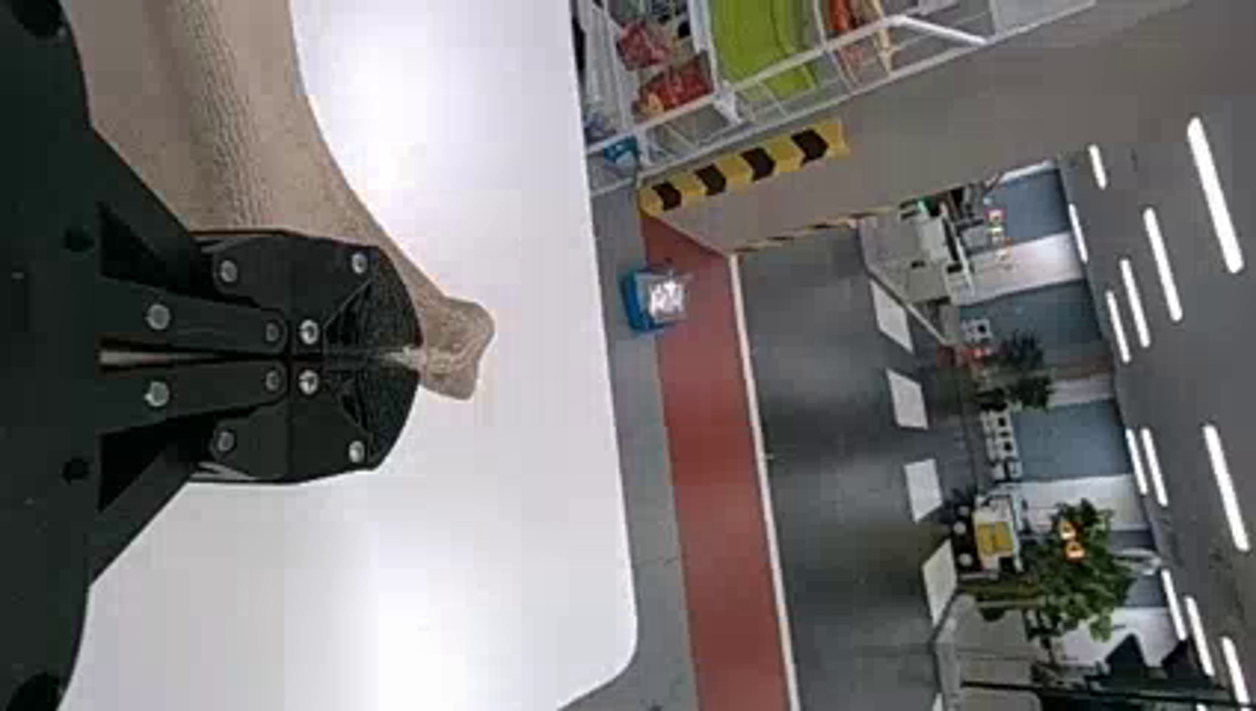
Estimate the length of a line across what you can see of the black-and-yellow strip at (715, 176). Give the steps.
Real size ≈ 79.4 cm
Edge pixels: (639, 201), (842, 136)
Apparent size = √((842 - 639)² + (201 - 136)²) = 213 px
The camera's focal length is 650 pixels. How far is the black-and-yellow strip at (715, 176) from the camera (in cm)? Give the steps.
Distance = focal length · real size / apparent size = 650 · 79.4 / 213 = 242.3 cm
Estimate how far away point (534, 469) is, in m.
0.534
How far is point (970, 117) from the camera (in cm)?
209.3
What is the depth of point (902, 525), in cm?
550.6
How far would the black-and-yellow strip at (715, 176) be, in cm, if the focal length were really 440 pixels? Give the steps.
Distance = focal length · real size / apparent size = 440 · 79.4 / 213 = 164.0 cm
